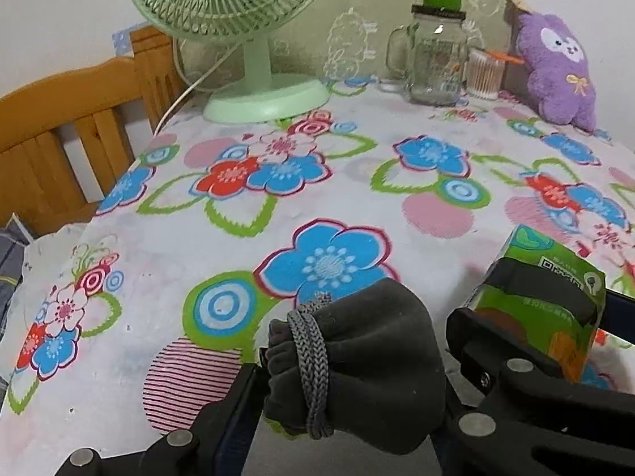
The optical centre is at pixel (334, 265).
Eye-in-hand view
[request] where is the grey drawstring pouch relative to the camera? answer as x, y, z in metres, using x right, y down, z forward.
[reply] 0.004, 0.024, 0.095
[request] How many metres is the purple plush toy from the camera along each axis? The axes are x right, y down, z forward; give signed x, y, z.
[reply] 0.333, -0.315, 0.377
